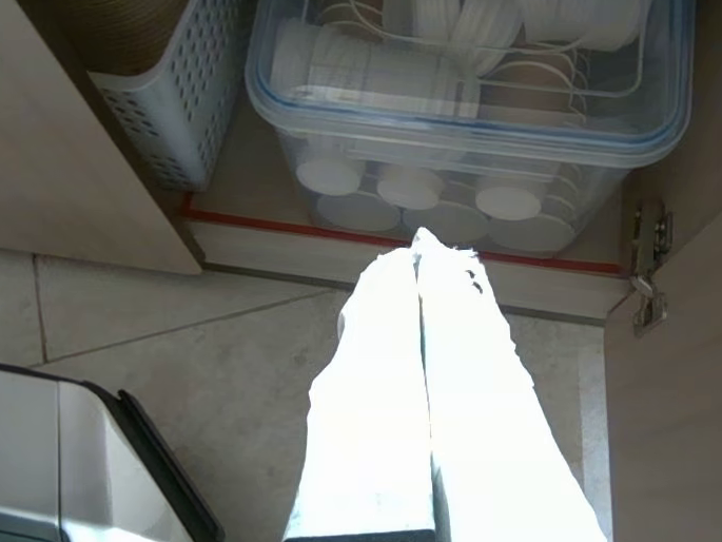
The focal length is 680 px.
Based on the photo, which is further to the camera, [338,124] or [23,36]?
[338,124]

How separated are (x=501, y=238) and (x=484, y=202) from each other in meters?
0.080

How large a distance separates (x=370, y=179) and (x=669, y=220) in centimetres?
23.3

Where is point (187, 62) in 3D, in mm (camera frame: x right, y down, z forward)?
(-137, -164, 542)

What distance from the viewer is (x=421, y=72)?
1.529 ft

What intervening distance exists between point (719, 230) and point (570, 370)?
0.293 meters

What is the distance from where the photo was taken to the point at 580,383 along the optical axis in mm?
684

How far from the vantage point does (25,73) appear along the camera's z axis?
1.215 ft

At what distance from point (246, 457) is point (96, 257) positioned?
24.2cm

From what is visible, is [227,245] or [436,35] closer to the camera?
[436,35]

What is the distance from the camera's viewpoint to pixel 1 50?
353mm

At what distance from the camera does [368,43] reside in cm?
47.9

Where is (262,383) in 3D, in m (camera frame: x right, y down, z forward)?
(-0.101, 0.117, 0.694)

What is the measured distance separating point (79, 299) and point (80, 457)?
332mm

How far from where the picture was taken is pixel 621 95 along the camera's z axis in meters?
0.462

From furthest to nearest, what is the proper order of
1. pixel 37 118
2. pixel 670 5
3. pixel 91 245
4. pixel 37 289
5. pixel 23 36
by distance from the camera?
pixel 37 289, pixel 91 245, pixel 670 5, pixel 37 118, pixel 23 36

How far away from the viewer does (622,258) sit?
24.06 inches

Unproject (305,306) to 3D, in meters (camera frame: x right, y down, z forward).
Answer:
(-0.059, 0.038, 0.721)

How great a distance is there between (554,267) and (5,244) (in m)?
0.524

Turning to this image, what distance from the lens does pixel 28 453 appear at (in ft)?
1.400

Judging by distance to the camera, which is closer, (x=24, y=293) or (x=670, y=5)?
(x=670, y=5)

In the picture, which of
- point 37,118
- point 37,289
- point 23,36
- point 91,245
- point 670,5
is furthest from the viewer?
point 37,289

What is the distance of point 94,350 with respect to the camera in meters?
0.703
